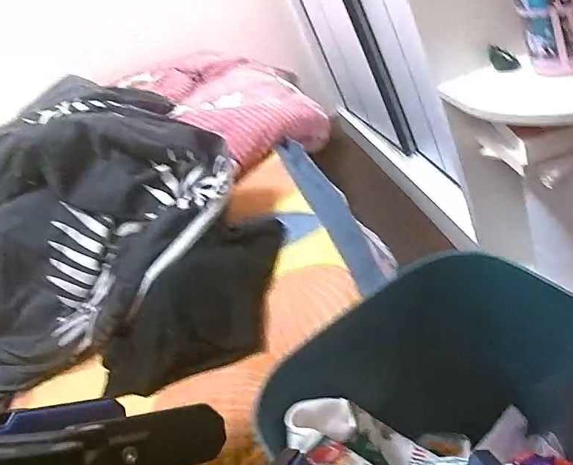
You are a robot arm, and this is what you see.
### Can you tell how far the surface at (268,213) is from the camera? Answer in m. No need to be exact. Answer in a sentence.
The surface at (268,213) is at a depth of 0.74 metres.

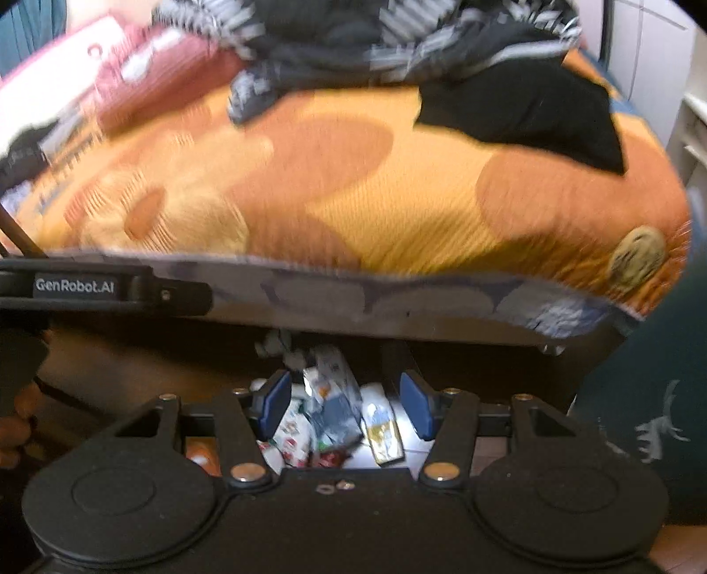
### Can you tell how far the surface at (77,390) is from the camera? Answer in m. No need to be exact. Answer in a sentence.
The surface at (77,390) is at a depth of 0.69 metres.

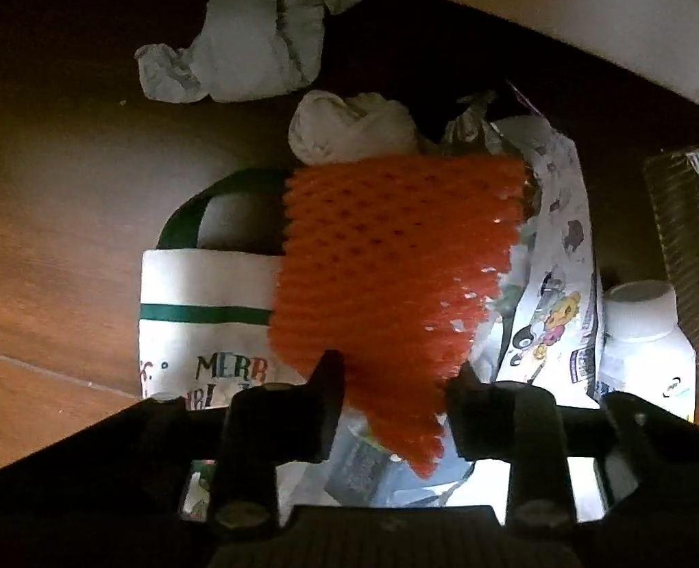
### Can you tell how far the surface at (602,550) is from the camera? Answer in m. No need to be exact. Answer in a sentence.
The surface at (602,550) is at a depth of 0.05 metres.

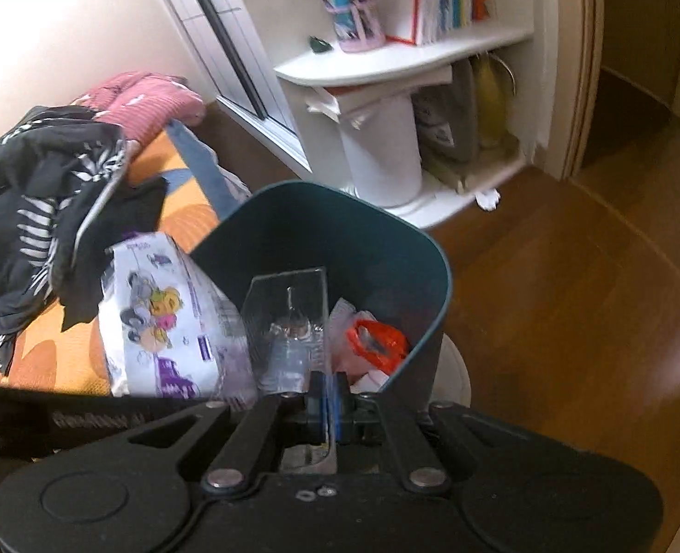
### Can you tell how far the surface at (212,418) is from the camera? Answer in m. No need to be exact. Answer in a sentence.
The surface at (212,418) is at a depth of 0.08 metres.

